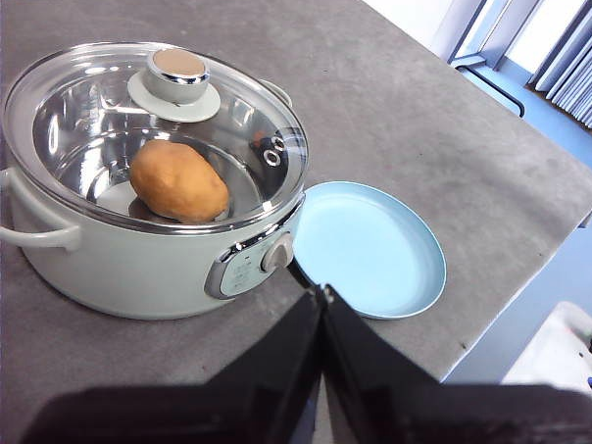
- the plate at column 363, row 243 lateral offset from the gripper axis: Right: 0.051 meters.
- the smooth orange-brown potato from gripper fingertips: 0.279 meters.
- the lid at column 76, row 129 lateral offset from the gripper axis: Left: 0.222 meters.
- the plate at column 363, row 243 along-axis distance ahead of gripper: 0.374 meters.
- forward distance from the fingertips along the tool axis to the lid at column 76, row 129: 0.292 meters.
